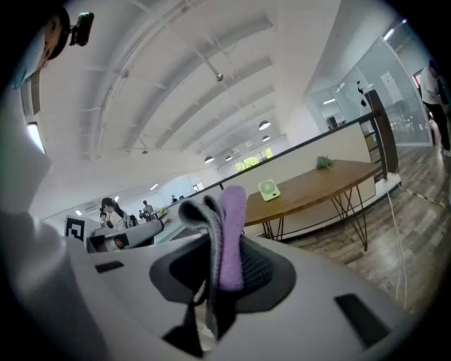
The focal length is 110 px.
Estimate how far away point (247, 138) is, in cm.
670.0
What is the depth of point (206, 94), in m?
2.953
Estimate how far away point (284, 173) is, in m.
1.015
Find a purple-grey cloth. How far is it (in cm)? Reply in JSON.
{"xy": [230, 240], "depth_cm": 8.8}
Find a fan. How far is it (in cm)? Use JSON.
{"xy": [268, 188], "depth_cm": 80.4}
